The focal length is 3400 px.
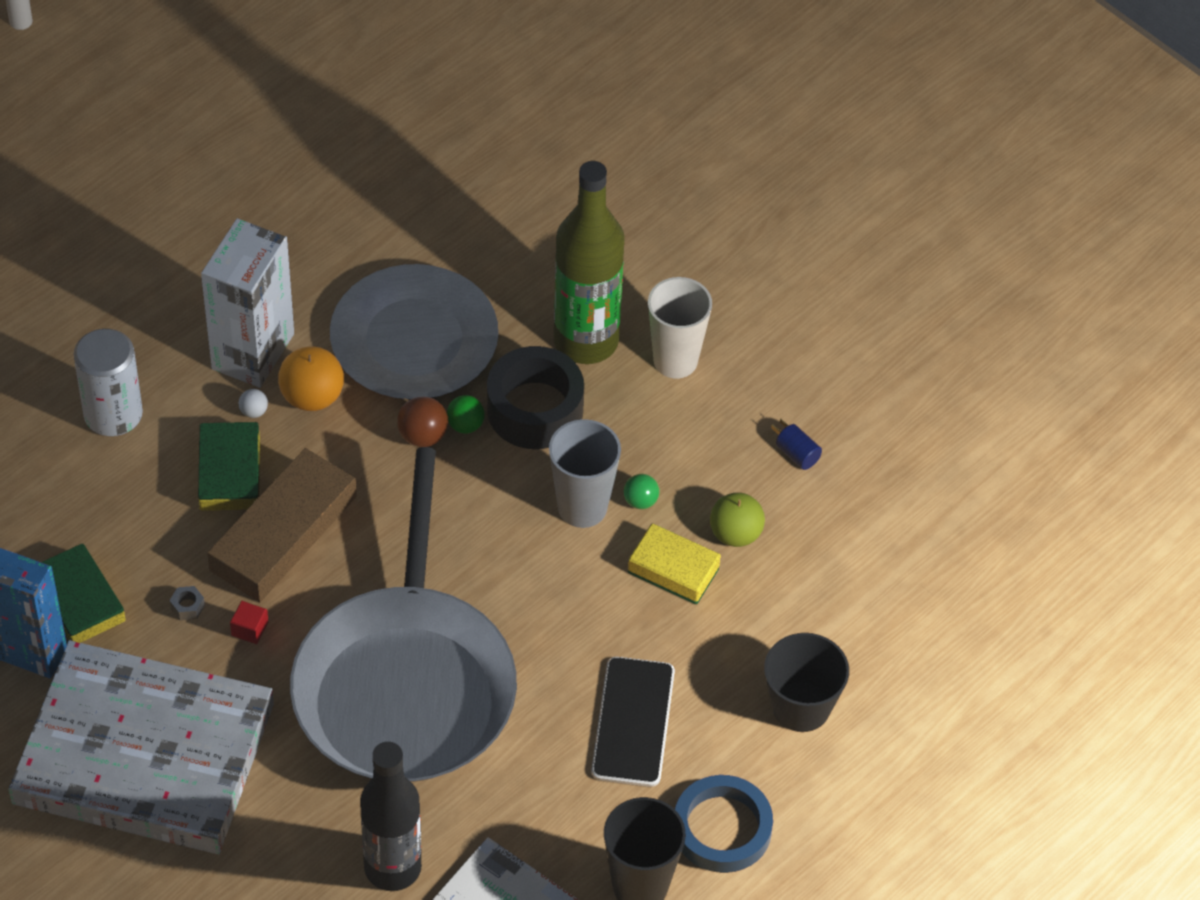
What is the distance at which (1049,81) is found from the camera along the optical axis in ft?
13.653

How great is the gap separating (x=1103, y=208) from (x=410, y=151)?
831 mm

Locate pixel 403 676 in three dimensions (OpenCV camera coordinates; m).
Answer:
(-0.211, 0.243, 3.647)

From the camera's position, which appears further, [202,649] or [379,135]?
[379,135]

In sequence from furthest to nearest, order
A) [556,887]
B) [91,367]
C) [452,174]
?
[452,174]
[91,367]
[556,887]

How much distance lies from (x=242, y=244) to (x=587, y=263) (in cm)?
38.2

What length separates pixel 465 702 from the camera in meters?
3.631

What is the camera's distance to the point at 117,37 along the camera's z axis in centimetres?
416.0

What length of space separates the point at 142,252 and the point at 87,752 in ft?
2.267

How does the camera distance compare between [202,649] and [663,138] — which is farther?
[663,138]

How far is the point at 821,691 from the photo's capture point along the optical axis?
365.1 centimetres

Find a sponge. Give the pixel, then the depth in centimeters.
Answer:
(84, 595), 366.8 centimeters

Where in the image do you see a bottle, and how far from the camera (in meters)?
(390, 822), 3.388 meters

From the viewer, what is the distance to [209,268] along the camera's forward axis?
3.732 metres

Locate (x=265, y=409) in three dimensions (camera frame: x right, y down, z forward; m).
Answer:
(-0.377, -0.046, 3.828)

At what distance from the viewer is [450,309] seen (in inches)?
154.72

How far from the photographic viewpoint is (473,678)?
3648 mm

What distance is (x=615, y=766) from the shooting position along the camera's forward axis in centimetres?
358.6

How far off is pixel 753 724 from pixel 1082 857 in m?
0.374
